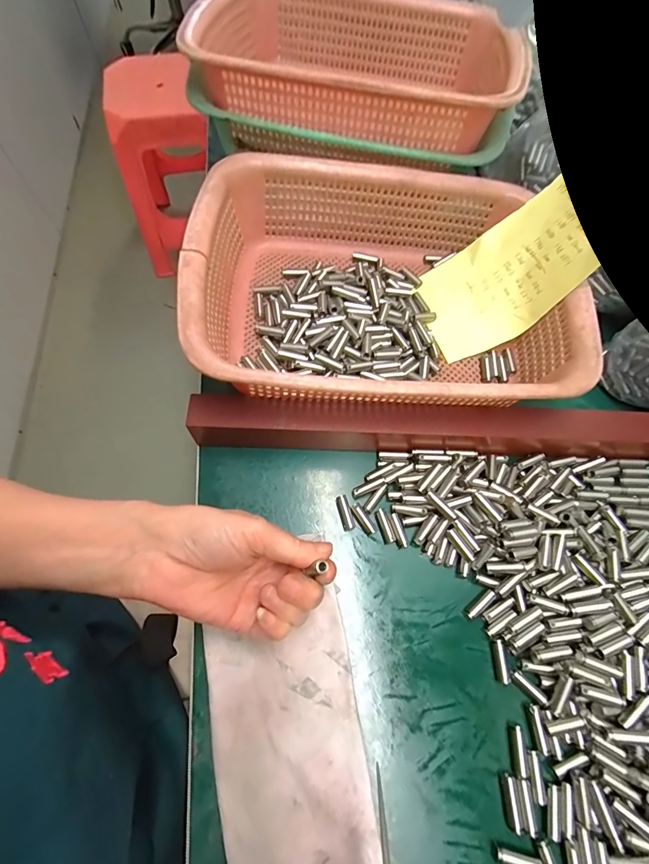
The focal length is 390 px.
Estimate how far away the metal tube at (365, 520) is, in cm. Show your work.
Opposite edges: (353, 504), (373, 535)
Actual size: about 2.7 cm
Size in pixels = sqrt((373 - 353)^2 + (535 - 504)^2) = 37 px
Distance from the camera = focal length * actual size / size in pixels = 390 * 2.7 / 37 = 28.5 cm
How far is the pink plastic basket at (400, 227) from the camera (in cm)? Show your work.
Opposite edges: (175, 278), (593, 299)
Actual size: about 34.4 cm
Size in pixels = sqrt((593 - 175)^2 + (299 - 278)^2) = 419 px
Distance from the camera = focal length * actual size / size in pixels = 390 * 34.4 / 419 = 32.0 cm
